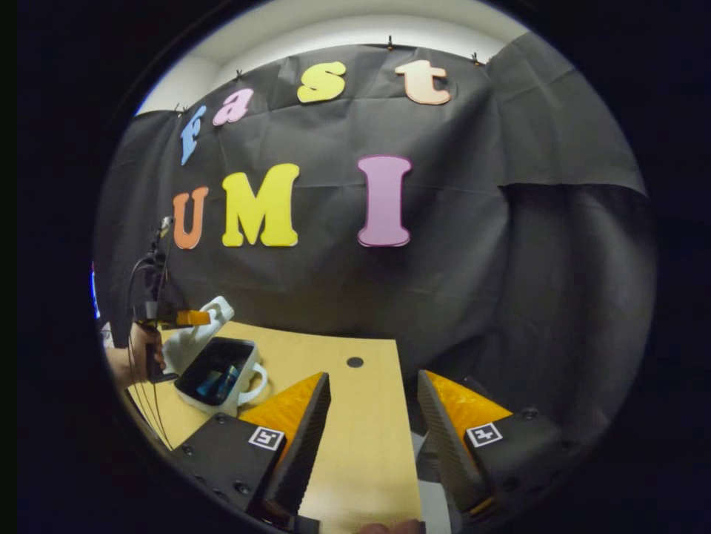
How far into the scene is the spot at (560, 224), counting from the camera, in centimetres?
54.9 centimetres.
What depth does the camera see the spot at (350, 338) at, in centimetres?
90.5 centimetres, roughly.
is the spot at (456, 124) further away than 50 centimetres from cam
Yes.
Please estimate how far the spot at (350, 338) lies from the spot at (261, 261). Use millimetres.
I get 489 millimetres.
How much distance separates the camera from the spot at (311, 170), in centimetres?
Estimated at 82.4 centimetres.
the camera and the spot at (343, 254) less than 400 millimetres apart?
No.
